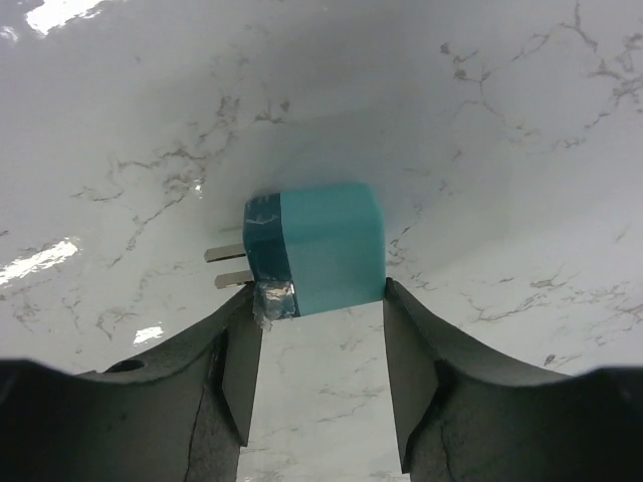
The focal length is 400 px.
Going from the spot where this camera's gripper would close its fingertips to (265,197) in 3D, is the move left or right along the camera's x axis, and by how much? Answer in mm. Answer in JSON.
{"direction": "left", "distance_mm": 20}

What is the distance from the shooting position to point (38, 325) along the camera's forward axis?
0.161m

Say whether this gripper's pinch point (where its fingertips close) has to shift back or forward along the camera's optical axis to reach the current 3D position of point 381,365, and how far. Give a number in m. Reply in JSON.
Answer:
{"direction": "forward", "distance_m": 0.064}

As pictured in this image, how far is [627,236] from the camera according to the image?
0.181 meters

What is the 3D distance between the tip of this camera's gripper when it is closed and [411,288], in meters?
0.051

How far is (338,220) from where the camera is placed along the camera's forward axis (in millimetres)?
124

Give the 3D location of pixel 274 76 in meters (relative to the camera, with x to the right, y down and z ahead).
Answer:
(-0.016, -0.049, 0.117)

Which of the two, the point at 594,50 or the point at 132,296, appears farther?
the point at 132,296

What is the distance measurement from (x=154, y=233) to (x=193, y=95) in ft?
0.175

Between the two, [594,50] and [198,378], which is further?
[594,50]

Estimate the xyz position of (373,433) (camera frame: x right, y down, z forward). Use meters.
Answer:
(0.030, 0.126, 0.258)

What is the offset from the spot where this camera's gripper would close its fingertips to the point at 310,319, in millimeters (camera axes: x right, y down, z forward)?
(-6, 17, 34)

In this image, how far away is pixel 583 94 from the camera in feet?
0.442

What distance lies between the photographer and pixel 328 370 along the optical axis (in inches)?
8.21

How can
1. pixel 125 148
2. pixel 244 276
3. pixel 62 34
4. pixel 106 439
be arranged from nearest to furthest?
pixel 106 439
pixel 62 34
pixel 125 148
pixel 244 276

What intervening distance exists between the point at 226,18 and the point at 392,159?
6.8 cm

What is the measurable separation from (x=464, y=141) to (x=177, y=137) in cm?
9.7

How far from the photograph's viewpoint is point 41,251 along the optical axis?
0.461 ft

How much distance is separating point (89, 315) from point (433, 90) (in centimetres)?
15.9

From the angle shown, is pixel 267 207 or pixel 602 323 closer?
pixel 267 207

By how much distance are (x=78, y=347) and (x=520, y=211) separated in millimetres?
199

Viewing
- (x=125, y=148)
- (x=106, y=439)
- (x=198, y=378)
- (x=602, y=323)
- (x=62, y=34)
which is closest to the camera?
(x=106, y=439)

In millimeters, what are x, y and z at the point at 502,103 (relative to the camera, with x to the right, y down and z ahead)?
(59, -47, 132)

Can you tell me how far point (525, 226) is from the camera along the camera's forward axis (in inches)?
6.60

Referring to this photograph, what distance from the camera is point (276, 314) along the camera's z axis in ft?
0.447

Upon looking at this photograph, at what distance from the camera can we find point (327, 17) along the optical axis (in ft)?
0.358

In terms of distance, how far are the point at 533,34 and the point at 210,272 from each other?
0.457ft
